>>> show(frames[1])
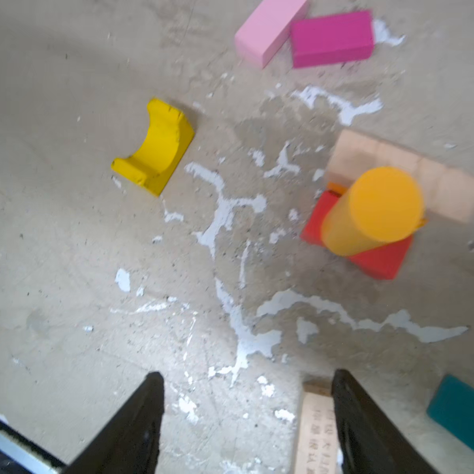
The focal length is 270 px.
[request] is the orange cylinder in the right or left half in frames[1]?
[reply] Right
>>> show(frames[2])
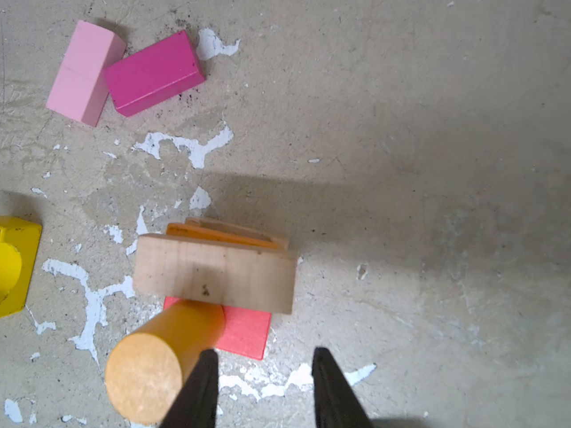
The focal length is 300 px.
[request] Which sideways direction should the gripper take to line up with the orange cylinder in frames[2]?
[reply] Left
